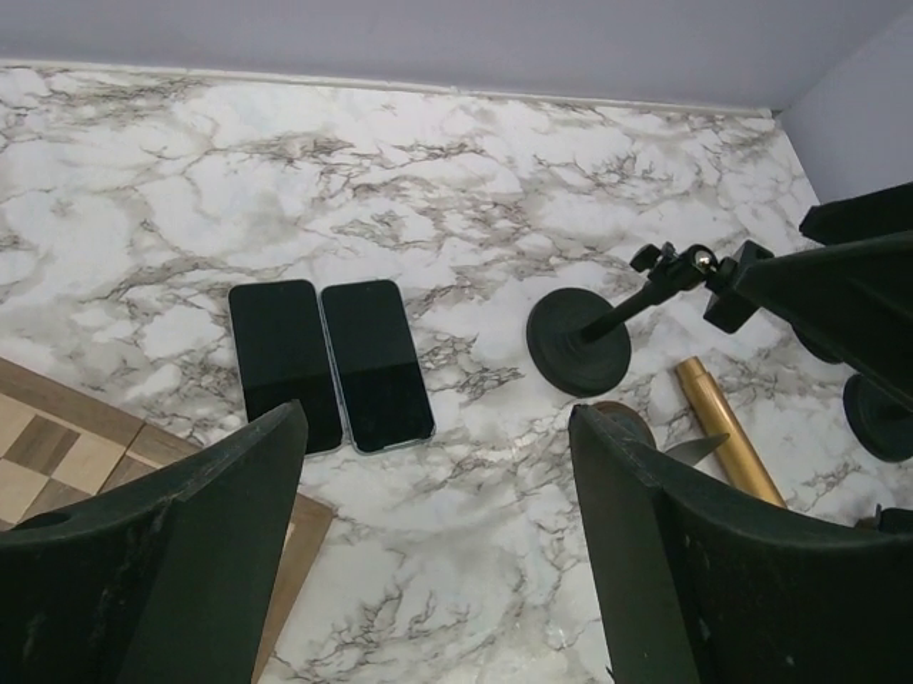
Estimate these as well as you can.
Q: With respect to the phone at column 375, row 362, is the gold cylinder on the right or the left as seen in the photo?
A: right
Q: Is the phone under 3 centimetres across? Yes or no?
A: No.
